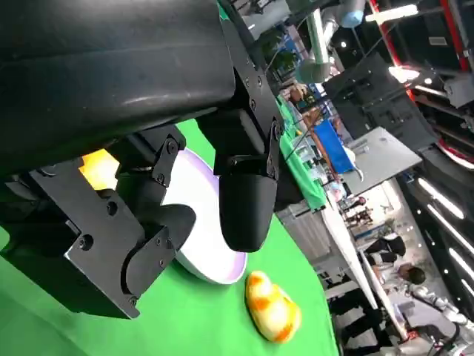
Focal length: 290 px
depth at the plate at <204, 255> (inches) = 14.3
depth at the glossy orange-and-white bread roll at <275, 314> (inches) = 15.8
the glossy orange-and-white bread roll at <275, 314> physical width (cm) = 9.4
